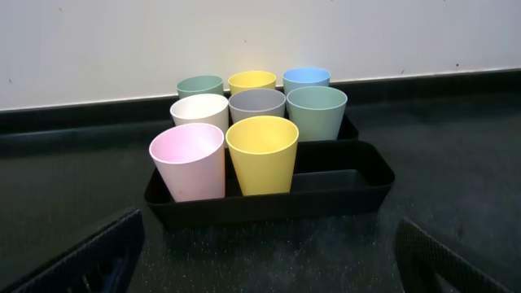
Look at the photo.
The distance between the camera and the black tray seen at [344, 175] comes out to 13.2 in.
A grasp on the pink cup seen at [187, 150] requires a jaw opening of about 2.6 in.
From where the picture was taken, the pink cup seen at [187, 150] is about 11.9 in away.
